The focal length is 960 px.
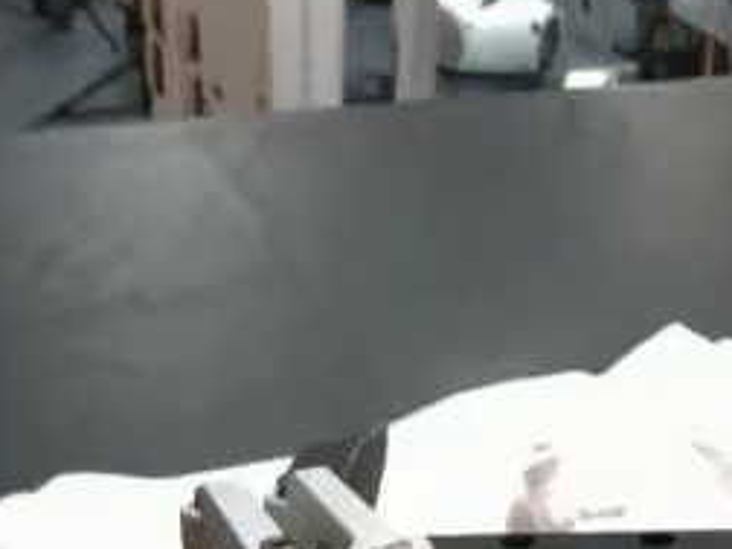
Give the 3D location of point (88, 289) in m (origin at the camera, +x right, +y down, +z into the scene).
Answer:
(-0.119, 0.006, 0.448)

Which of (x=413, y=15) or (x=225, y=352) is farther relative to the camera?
(x=413, y=15)

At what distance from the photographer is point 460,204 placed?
53.7cm

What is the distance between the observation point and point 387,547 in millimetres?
166

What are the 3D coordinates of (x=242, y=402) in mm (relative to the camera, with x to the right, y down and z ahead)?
(-46, 49, 386)

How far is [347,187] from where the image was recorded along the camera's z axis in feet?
1.80

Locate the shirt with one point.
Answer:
(559,445)

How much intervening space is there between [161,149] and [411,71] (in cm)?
116.5

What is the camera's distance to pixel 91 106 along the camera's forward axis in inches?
105.01

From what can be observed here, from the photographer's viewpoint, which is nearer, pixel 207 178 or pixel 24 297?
pixel 24 297

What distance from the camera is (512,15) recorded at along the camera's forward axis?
301.3cm

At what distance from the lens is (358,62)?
3.10 m

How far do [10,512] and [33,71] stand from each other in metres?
2.83

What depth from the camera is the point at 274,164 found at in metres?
0.57

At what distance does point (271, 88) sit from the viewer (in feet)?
4.56

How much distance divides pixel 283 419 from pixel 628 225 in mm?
249

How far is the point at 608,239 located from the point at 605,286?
2.02 inches

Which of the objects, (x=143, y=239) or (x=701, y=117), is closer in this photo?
(x=143, y=239)
